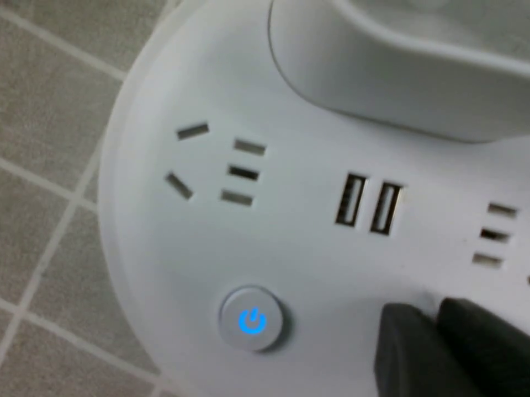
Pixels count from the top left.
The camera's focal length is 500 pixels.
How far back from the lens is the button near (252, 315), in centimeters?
11.9
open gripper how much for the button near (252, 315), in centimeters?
1.5
